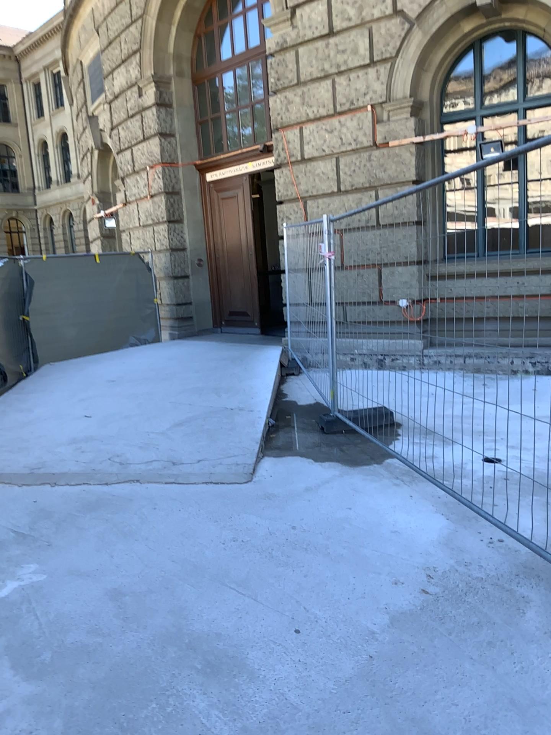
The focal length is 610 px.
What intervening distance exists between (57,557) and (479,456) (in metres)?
2.91

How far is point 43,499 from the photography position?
166 inches

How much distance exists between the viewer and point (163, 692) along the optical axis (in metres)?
2.15

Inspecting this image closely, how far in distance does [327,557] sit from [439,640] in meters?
0.84

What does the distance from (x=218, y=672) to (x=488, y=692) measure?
0.95 meters

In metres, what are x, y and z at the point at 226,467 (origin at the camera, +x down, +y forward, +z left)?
(0.78, 4.65, 0.38)

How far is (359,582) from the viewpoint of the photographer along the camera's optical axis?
285 centimetres

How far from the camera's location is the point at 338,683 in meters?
2.16

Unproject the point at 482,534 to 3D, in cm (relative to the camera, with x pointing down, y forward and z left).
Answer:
(92, 335, -112)

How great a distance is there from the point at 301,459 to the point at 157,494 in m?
1.20

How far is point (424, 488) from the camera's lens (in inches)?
164

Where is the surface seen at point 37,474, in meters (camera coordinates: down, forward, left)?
(0.84, 4.75, 1.85)

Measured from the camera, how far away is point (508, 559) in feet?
9.91

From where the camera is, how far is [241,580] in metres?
2.94

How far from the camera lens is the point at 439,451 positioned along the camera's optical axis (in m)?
4.78

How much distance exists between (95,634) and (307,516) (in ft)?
4.95

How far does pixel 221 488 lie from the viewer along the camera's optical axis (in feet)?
14.1
